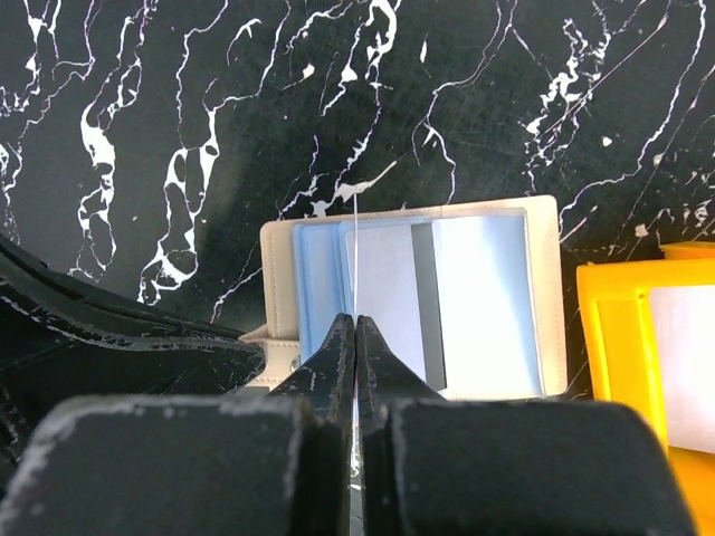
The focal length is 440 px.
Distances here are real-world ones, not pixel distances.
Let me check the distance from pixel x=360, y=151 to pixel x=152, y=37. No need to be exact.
~13 centimeters
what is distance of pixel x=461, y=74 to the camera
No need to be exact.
~22 centimeters
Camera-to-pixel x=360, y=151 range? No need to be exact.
~23 centimeters
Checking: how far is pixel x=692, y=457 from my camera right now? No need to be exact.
~21 centimeters
